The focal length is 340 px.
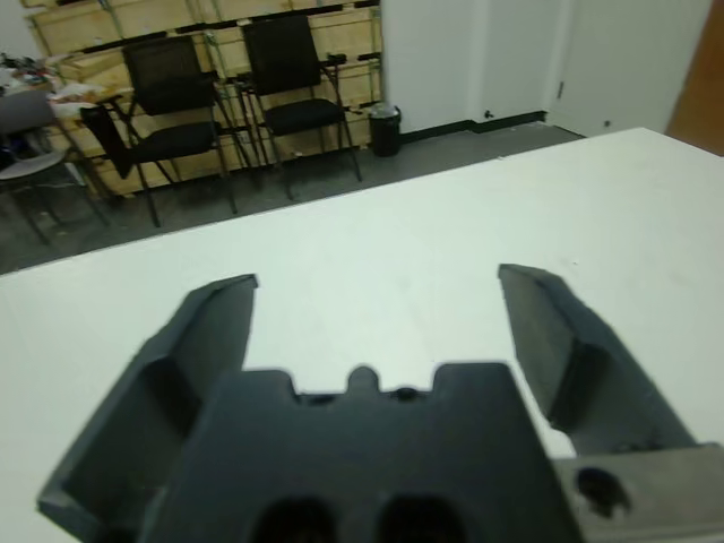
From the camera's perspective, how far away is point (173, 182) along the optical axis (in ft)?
7.593

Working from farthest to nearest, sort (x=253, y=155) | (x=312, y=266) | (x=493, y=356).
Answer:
(x=253, y=155) → (x=312, y=266) → (x=493, y=356)

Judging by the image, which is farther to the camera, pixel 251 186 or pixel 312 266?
pixel 251 186

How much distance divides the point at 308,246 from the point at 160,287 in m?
0.155

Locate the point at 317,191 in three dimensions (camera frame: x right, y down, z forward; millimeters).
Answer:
(-352, -617, 2102)

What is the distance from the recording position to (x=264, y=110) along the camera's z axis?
2.129 metres

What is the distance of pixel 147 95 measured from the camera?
1.946 meters

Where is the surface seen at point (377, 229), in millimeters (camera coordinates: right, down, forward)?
(4, -70, 383)

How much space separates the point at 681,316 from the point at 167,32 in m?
2.805

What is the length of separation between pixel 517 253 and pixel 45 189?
135.30 inches

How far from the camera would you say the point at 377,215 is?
40.3cm

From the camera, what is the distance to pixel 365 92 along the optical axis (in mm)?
2346

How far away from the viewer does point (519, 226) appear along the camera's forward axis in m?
0.357

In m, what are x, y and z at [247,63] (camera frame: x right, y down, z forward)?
(-0.807, -1.447, 2.135)

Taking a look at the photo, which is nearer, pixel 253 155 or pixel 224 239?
pixel 224 239

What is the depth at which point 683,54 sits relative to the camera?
145.8cm

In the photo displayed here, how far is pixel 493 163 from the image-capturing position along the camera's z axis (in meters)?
0.476

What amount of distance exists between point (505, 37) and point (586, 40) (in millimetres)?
486

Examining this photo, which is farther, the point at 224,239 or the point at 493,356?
the point at 224,239

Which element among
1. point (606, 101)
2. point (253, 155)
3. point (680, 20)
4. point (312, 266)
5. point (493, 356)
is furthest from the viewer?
point (253, 155)

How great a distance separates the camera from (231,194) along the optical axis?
2.045 m

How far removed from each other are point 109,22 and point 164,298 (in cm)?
267.2

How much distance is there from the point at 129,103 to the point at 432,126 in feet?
6.414
